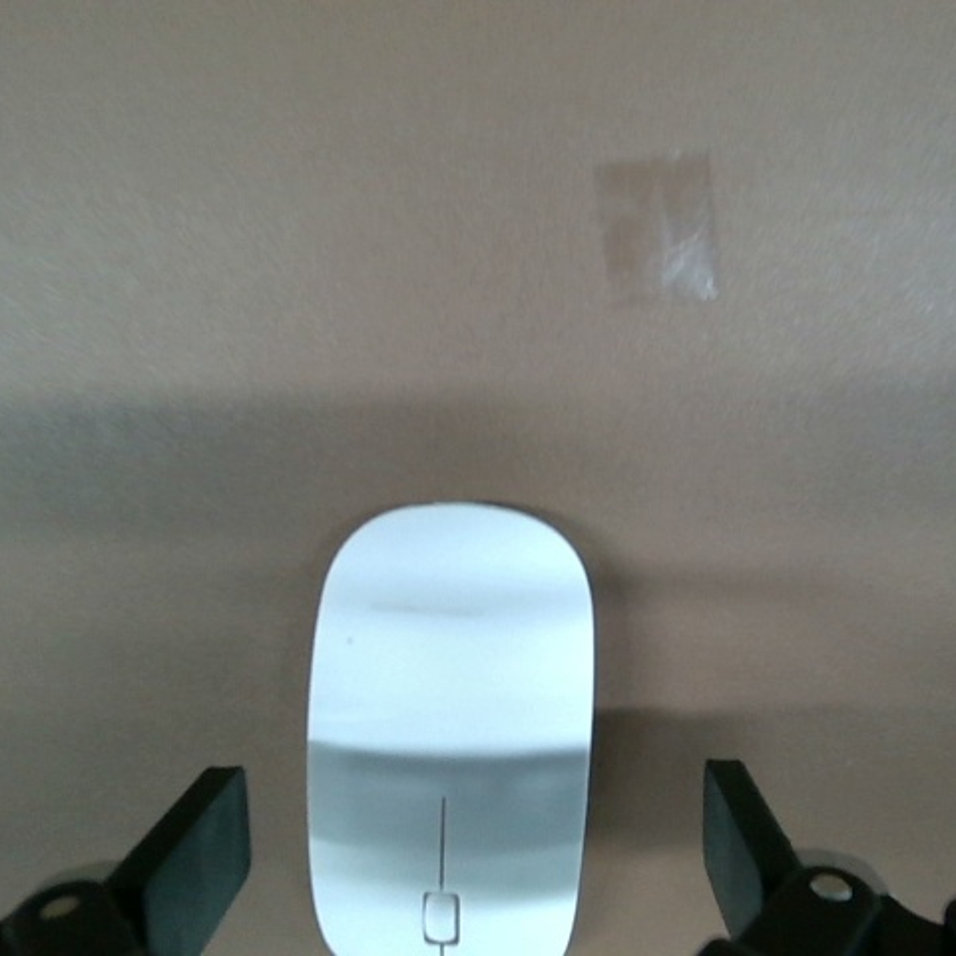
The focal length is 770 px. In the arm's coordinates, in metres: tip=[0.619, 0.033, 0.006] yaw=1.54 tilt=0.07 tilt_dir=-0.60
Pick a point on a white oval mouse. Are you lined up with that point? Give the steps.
White oval mouse: pixel (453, 739)
Where the gripper would land: (479, 778)
Error right in the picture ≈ -0.005 m
Error up in the picture ≈ 0.011 m
Picture right, in the arm's axes = (cos(yaw), sin(yaw)) = (cos(1.54), sin(1.54)) = (0.031, 1.000)
Picture up, in the arm's axes = (-sin(yaw), cos(yaw)) = (-1.000, 0.031)
Move = error right · picture right + error up · picture up = -0.005 · (0.031, 1.000) + 0.011 · (-1.000, 0.031) = (-0.011, -0.005) m
New position = tip + move = (0.619, 0.033) + (-0.011, -0.005) = (0.608, 0.028) m
Length of the move = √((-0.011)² + (-0.005)²) = 0.012 m
Lined up (within 0.02 m)? 0.012 < 0.02, so yes
